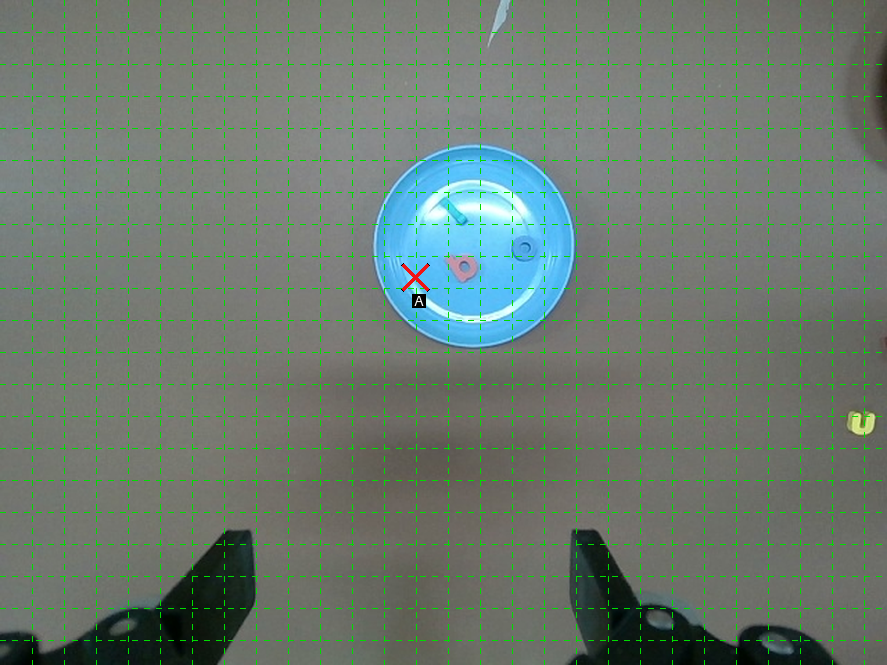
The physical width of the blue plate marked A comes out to 19.9 cm.
